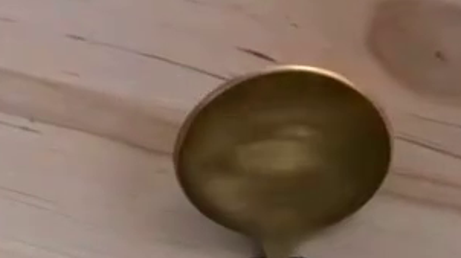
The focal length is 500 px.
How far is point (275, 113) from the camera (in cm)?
9.0
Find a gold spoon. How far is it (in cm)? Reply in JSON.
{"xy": [283, 139], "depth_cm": 9.2}
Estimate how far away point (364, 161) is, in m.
0.09
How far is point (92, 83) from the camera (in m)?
0.10
